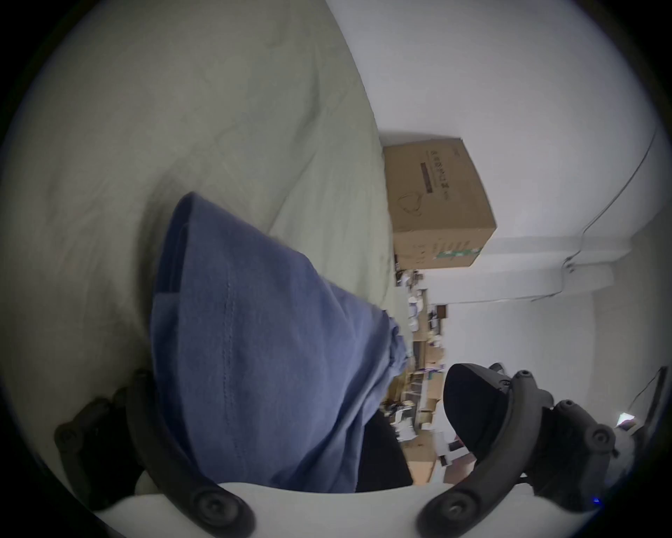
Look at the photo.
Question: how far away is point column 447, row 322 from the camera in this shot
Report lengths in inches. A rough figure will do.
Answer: 128 inches

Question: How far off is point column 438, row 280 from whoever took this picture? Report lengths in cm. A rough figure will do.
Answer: 328 centimetres

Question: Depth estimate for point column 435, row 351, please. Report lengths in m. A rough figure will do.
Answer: 2.76 metres

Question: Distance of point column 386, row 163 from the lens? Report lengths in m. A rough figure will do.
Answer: 0.96 metres

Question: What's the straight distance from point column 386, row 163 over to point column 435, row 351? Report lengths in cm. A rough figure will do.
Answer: 292 centimetres

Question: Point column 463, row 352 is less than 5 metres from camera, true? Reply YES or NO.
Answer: YES

